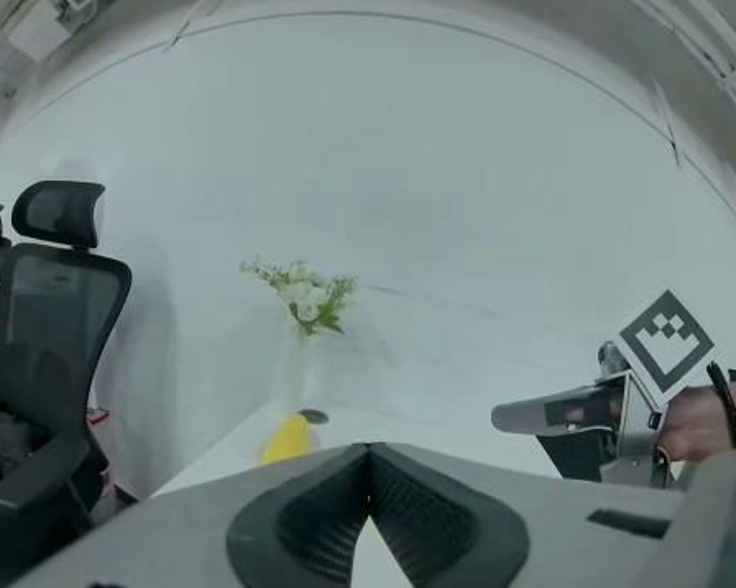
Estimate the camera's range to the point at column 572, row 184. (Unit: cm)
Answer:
It's roughly 65.8 centimeters from the lens.
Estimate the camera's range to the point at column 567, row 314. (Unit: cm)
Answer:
It's roughly 62.4 centimeters from the lens.
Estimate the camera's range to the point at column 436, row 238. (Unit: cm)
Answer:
It's roughly 65.0 centimeters from the lens.
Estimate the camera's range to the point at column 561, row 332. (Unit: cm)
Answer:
It's roughly 62.0 centimeters from the lens.
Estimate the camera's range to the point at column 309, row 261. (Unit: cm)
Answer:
It's roughly 65.4 centimeters from the lens.
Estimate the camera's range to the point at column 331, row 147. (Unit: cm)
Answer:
It's roughly 68.3 centimeters from the lens.
